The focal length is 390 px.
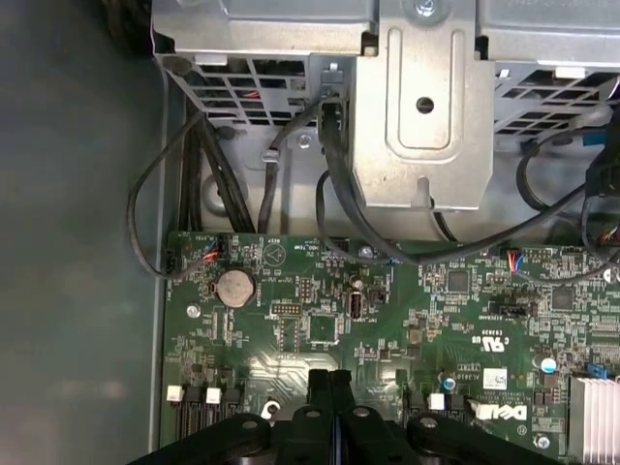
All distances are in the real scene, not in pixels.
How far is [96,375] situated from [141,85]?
5.14 inches

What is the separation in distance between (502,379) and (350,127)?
165 mm

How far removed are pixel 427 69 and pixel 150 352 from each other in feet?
0.613

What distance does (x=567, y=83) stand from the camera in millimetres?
150

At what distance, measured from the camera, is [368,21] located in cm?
13.4

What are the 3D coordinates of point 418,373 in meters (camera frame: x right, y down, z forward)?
(0.061, 0.075, 0.211)

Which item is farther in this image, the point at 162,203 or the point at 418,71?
the point at 162,203

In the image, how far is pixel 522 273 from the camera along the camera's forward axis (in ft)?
0.690

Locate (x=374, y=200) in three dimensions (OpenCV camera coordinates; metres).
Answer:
(0.023, -0.013, 0.132)

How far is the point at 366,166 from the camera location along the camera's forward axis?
132 millimetres

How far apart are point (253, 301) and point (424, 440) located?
0.128m

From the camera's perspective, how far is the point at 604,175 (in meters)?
0.159

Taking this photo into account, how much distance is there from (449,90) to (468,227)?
113 mm

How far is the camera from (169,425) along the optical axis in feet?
0.692

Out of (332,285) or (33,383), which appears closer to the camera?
(33,383)

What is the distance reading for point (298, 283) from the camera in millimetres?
213

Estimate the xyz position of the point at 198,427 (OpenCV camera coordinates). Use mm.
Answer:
(-59, 103, 205)

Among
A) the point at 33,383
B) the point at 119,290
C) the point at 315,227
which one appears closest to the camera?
the point at 33,383

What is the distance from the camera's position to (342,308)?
21.2cm

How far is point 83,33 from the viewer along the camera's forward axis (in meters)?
0.133

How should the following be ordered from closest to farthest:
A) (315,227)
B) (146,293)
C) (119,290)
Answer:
(119,290) < (146,293) < (315,227)

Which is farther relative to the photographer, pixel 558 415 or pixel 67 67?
pixel 558 415

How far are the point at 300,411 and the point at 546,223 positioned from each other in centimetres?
18.8
